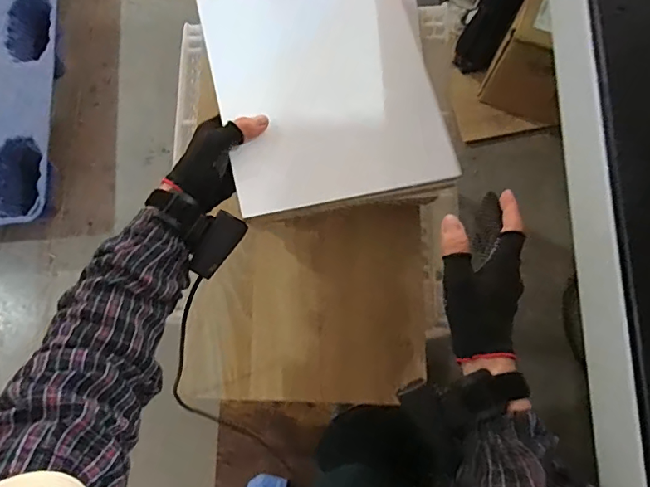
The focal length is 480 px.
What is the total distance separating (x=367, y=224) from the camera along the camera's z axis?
1.990ft

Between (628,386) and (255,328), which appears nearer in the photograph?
(628,386)

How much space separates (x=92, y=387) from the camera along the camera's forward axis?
36.2 cm

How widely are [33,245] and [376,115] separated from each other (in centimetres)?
123.4

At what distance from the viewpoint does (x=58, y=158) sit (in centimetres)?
135.2

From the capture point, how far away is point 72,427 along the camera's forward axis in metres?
0.309

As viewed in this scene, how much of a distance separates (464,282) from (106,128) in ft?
4.321

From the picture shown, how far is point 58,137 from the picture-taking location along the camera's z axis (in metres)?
1.359

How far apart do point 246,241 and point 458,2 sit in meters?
1.171

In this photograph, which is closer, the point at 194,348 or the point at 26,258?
the point at 194,348

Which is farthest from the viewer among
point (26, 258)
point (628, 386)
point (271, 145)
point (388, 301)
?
point (26, 258)

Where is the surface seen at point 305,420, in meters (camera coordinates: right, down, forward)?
(-0.050, 0.416, 1.124)

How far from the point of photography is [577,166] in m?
0.416

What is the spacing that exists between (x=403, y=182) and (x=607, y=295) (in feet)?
0.712

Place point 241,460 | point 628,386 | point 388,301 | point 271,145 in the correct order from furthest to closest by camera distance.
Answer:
1. point 241,460
2. point 388,301
3. point 271,145
4. point 628,386

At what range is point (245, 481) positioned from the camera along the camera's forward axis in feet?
3.681

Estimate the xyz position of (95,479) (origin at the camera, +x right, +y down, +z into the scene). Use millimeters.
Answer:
(-153, 157, 307)

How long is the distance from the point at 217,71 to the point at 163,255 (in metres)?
0.215

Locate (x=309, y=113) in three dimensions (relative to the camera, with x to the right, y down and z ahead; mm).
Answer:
(-18, -141, 515)

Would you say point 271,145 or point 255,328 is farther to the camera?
point 255,328

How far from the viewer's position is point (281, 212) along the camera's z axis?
1.590 feet

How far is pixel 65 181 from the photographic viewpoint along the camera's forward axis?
53.36 inches

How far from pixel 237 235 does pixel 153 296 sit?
0.108 metres
